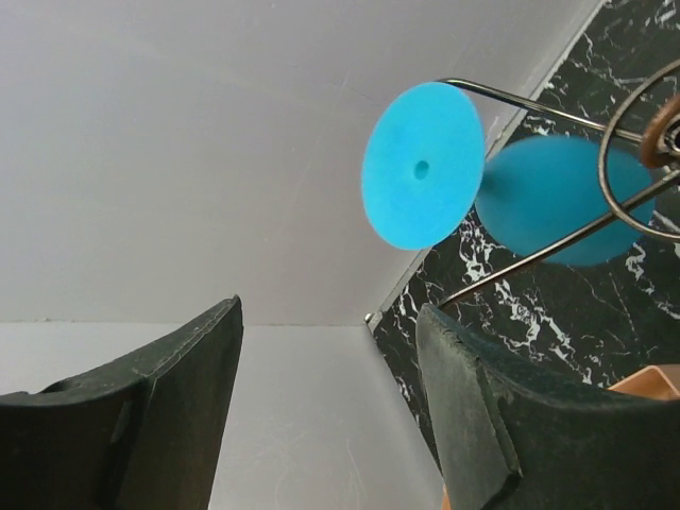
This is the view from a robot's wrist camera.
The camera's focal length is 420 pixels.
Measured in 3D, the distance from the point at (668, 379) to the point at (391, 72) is 16 inches.
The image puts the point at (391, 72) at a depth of 19 inches.
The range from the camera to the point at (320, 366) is 28 inches.
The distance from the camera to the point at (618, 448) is 2 inches.
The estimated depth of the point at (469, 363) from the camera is 4 inches.
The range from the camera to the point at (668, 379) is 12 inches.
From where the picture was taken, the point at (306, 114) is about 19 inches away.
